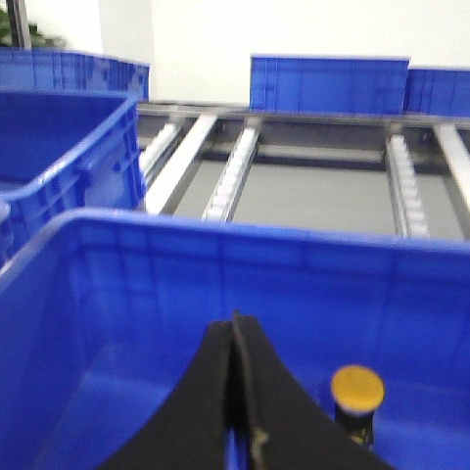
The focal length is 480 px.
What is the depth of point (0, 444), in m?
0.35
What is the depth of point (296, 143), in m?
1.05
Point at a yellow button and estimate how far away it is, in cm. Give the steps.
Position in the image: (357, 389)
Opposite edges: (331, 389), (384, 389)
Apparent size = 384 - 331 = 53 px
True size ~ 3.8 cm
Depth = focal length * true size / apparent size = 480 * 3.8 / 53 = 34.4 cm
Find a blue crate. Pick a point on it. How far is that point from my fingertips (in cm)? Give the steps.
Where the fingertips would meet: at (235, 356), depth ~ 11.7 cm
Blue crate: at (286, 83), depth ~ 138.4 cm
Forward = object depth - fingertip depth = 138.4 - 11.7 = 126.7 cm
Right of the fingertips ~ 17.8 cm
Down from the fingertips ~ -43.3 cm
Distance = sqrt(forward**2 + right**2 + down**2) = sqrt(126.7**2 + 17.8**2 + (-43.3)**2) = 135.1 cm
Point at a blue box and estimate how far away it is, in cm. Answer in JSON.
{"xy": [9, 68], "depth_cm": 149.7}
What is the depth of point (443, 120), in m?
1.02
